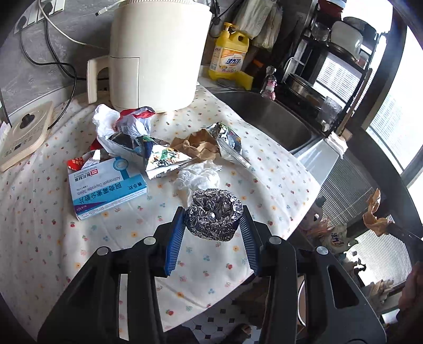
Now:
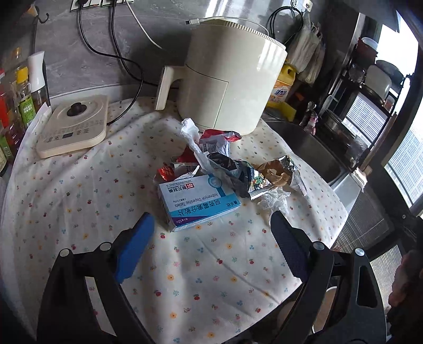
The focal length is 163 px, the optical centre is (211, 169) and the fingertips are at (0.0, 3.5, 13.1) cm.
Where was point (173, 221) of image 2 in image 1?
[75, 209]
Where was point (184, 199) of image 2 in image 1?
[86, 186]
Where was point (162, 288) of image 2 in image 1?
[71, 276]
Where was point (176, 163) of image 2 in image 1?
[88, 152]
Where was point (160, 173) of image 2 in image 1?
[68, 164]
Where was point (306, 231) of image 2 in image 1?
[249, 213]
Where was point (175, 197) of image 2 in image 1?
[79, 185]
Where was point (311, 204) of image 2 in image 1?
[258, 177]
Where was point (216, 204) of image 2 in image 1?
[117, 188]
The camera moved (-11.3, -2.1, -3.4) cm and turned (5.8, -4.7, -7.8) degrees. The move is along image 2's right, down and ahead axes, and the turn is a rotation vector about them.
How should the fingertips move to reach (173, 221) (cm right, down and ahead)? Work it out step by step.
In image 1: (75, 209)
Lens distortion: too large to triangulate
Depth: about 18.2 cm
Right of the camera: about -4.4 cm
Down from the camera: about 6.1 cm
Offset = (right, down, depth) - fingertips = (-4.4, 6.1, 18.2) - (0.0, 3.5, 13.1) = (-4.4, 2.6, 5.1) cm
Between the fingers? no
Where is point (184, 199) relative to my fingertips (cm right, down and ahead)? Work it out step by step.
In image 1: (86, 186)
Lens distortion: too large to triangulate
Depth: about 20.6 cm
Right of the camera = (x - centre x) * depth / focal length = (184 - 211) * 20.6 / 163 = -3.4 cm
Down from the camera = (y - centre y) * depth / focal length = (199 - 169) * 20.6 / 163 = 3.8 cm
Offset = (right, down, depth) - fingertips = (-3.4, 3.8, 20.6) - (0.0, 3.5, 13.1) = (-3.4, 0.3, 7.5) cm
Between the fingers? no
